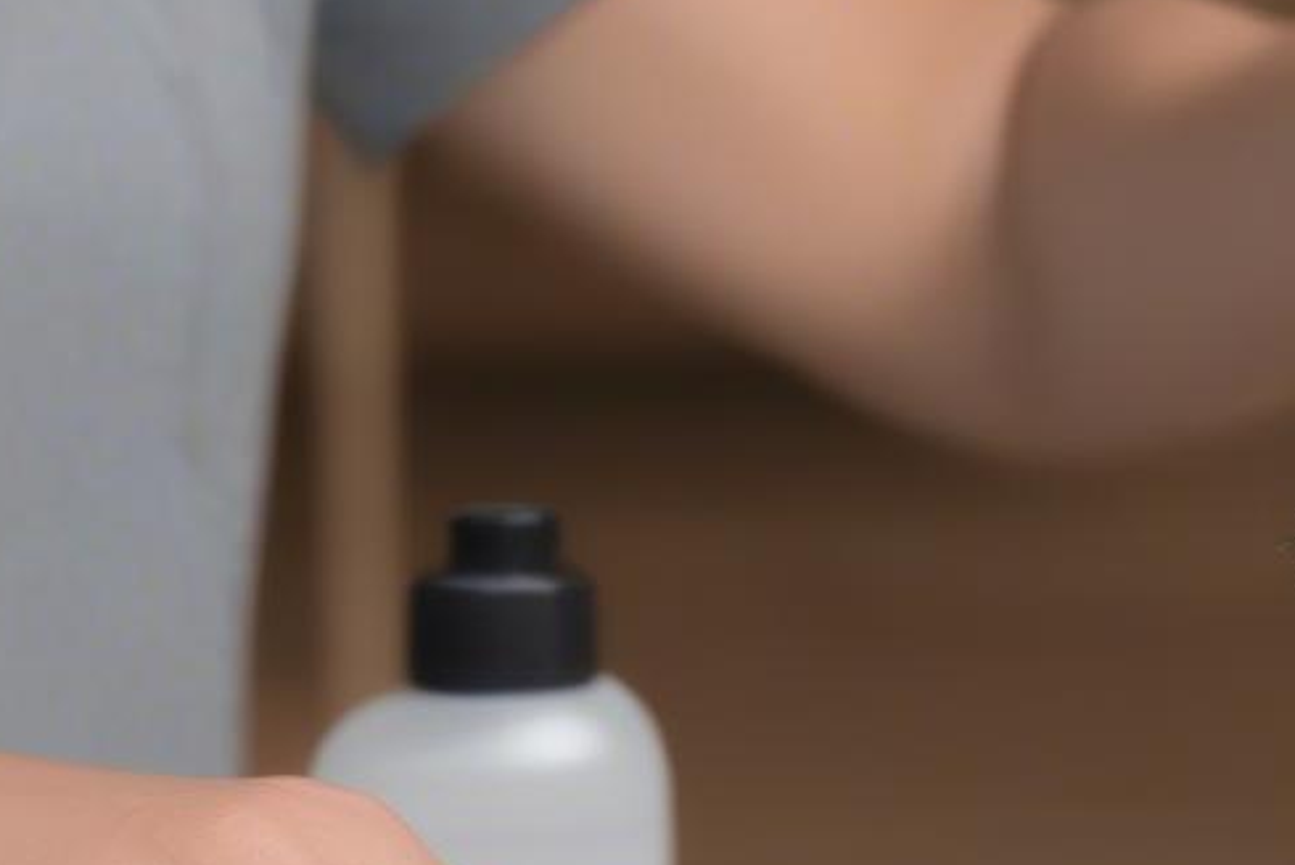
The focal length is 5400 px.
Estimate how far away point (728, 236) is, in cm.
110.8
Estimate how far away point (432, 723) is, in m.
0.92
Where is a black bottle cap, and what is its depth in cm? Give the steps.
Position in the image: (503, 607)
Opposite edges: (461, 691), (548, 511)
Size in the image = √((548 − 461)² + (691 − 511)²) = 200 px
Real size ≈ 3.4 cm
Depth = focal length × real size ÷ size in the image = 5400 × 3.4 ÷ 200 = 91.8 cm
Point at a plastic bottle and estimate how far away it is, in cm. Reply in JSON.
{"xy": [535, 779], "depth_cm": 92.5}
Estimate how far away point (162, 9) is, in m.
0.98
